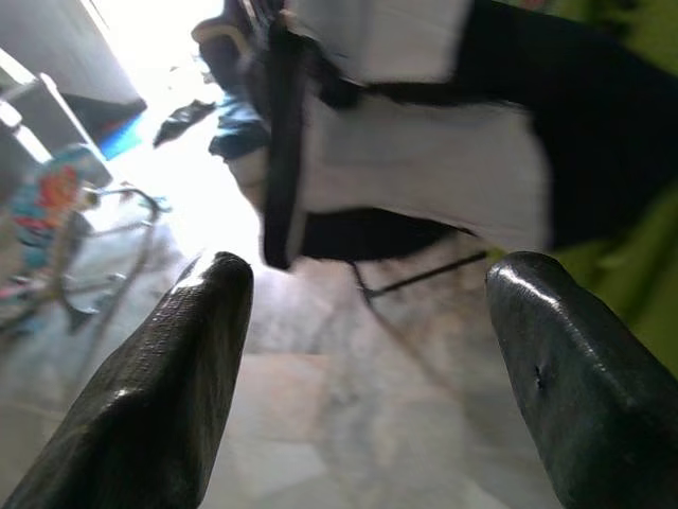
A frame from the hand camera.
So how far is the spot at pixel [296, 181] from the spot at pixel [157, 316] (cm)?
about 29.9 centimetres
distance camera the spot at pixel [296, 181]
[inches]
about 14.1 inches
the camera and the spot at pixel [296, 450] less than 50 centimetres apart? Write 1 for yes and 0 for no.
0
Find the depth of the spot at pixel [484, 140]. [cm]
about 30.2 centimetres
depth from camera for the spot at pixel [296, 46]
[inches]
about 12.1 inches
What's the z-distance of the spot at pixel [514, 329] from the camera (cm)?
about 8.6 centimetres
